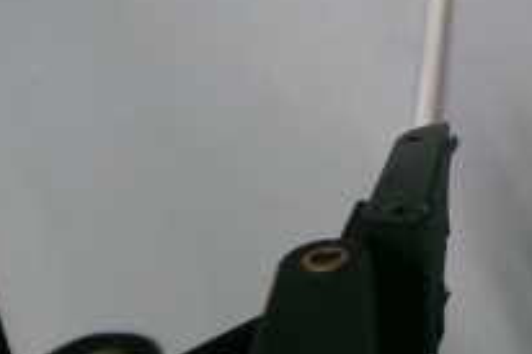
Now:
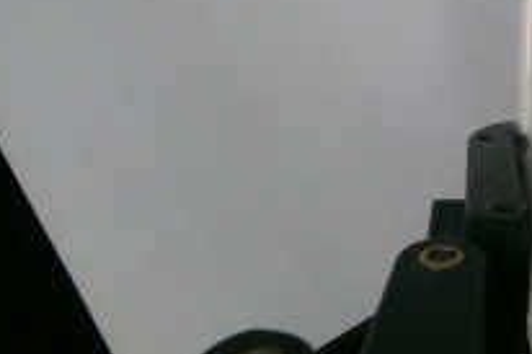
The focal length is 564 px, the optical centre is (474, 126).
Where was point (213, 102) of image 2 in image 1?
[208, 227]
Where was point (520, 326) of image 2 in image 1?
on the gripper
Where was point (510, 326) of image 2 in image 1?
on the gripper
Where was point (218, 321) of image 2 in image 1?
out of view
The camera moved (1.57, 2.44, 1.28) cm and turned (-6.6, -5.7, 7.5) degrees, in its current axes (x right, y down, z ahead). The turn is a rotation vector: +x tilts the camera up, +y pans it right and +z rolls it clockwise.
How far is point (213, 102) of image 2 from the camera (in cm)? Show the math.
Same point in image 1: (208, 227)
Lens distortion: small
With the camera's turn undone = (208, 227) rotated by (6.6, 5.7, -7.5) degrees = (288, 187)
Shift in y = 187 - 102 = 85 px
Pixels from centre = 187 - 126 = 61 px
Depth = (focal length * move down - pixels from centre * move ahead) / shift = (564 * 2.44 - 61 * 1.28) / 85 = (1376.16 - 78.08) / 85 = 1298.08 / 85 = 15.3 cm
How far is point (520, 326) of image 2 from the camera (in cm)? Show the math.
Same point in image 1: it moves with the camera, so can't triangulate
Depth ≈ 7.3 cm
